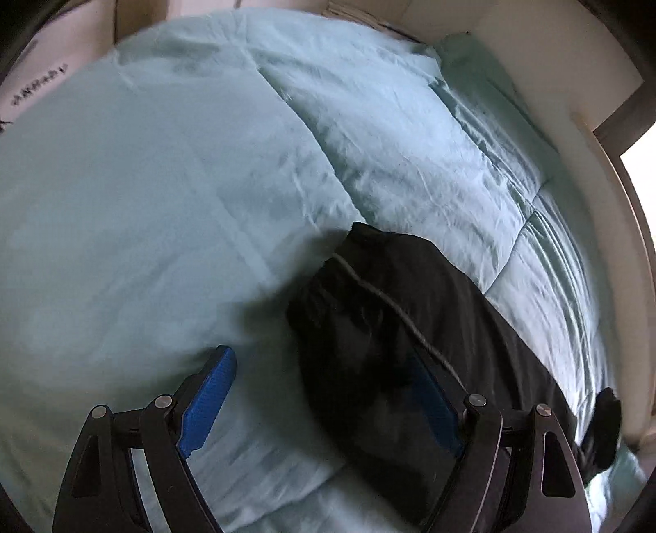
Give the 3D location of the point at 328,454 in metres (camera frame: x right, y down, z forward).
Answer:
(0.002, 0.088, 0.106)

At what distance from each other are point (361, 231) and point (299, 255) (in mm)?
38

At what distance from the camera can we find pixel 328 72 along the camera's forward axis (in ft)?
0.674

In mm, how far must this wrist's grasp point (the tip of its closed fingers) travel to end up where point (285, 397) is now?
34

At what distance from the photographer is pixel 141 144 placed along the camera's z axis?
12.0cm

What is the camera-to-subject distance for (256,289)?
128 mm

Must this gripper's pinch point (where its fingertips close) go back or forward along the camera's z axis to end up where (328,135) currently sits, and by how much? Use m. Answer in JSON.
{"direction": "forward", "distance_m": 0.047}

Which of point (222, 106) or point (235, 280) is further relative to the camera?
point (222, 106)

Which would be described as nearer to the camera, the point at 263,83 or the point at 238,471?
the point at 238,471

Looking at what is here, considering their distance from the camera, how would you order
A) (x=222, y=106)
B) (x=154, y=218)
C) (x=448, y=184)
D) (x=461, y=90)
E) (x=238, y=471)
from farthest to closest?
1. (x=461, y=90)
2. (x=448, y=184)
3. (x=222, y=106)
4. (x=154, y=218)
5. (x=238, y=471)

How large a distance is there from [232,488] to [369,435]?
72 millimetres

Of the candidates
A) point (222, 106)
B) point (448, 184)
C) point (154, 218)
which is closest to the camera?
point (154, 218)

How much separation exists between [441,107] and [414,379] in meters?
0.393

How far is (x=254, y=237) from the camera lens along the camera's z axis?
13.6 centimetres

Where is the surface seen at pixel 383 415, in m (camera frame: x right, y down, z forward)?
(0.028, 0.064, 0.106)

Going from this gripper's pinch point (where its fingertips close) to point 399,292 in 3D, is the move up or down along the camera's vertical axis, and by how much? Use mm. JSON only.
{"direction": "up", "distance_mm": 29}

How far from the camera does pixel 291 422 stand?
0.108 metres

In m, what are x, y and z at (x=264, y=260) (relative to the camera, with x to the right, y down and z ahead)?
(-0.032, -0.010, 0.134)

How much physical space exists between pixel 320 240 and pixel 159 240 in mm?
91

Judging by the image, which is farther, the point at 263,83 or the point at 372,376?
the point at 263,83

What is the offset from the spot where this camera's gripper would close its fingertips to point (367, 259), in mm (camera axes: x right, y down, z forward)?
(23, -46, 3)

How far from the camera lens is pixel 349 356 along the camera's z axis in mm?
110

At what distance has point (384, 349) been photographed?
11.4 centimetres

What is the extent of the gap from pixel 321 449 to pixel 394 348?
0.208 ft

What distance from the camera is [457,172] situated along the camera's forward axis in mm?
241

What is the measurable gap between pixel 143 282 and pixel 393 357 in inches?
5.09

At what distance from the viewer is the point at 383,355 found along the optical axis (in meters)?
0.113
